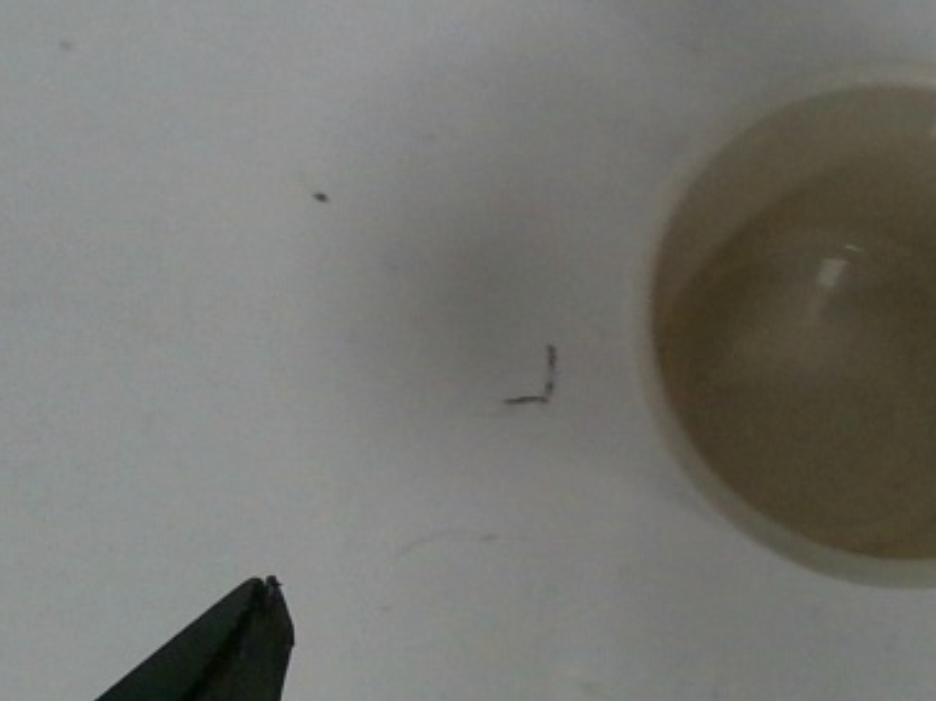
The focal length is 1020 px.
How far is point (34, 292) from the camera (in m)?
0.27
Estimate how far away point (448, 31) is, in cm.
28.4
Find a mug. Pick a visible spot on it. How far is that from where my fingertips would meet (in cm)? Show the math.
Where the fingertips would meet: pixel (679, 588), depth ≈ 10.2 cm
Mug: pixel (906, 331), depth ≈ 26.0 cm
Forward = object depth − fingertip depth = 26.0 − 10.2 = 15.8 cm
Right of the fingertips ≈ 7.2 cm
Down from the fingertips ≈ -3.2 cm
Total distance = √(forward² + right² + down²) = √(15.8² + 7.2² + (-3.2)²) = 17.7 cm
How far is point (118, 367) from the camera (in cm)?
26.8
